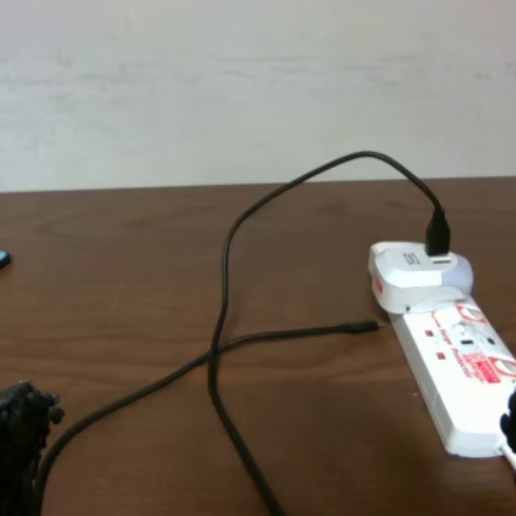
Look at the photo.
Input: gripper to the socket near column 459, row 364: go left or go right?
Output: right
Input: I need the approach-axis distance from the fingertips to the socket near column 459, row 364. Roughly is fine.
Output: 17 cm
